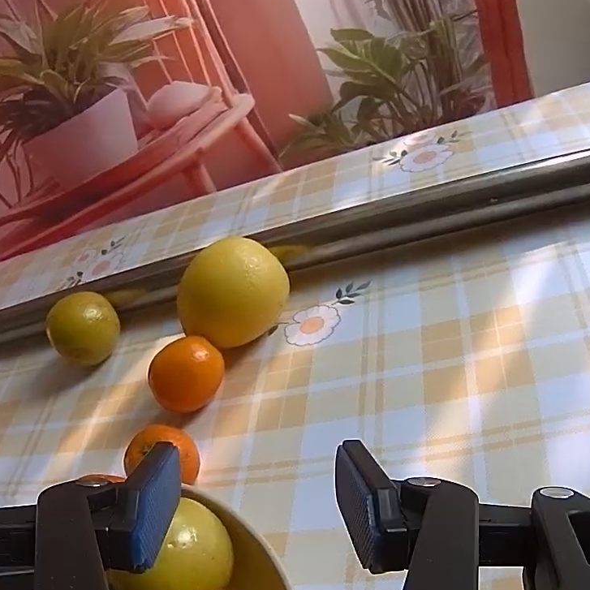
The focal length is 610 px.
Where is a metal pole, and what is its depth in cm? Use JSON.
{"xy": [552, 183], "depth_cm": 28.6}
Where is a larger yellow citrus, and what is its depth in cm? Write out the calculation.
Position in the image: (232, 292)
Edge pixels: (210, 341), (255, 241)
Span in pixels = sqrt((255 - 210)^2 + (341 - 241)^2) = 110 px
Real span: about 5.6 cm
Distance = focal length * real span / span in pixels = 610 * 5.6 / 110 = 31.1 cm
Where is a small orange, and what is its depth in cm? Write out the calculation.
Position in the image: (187, 373)
Edge pixels: (157, 402), (213, 346)
Span in pixels = sqrt((213 - 157)^2 + (402 - 346)^2) = 79 px
Real span: about 4.0 cm
Distance = focal length * real span / span in pixels = 610 * 4.0 / 79 = 30.9 cm
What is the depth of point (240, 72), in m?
0.74
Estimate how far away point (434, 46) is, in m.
0.82
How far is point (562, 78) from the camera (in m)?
1.19
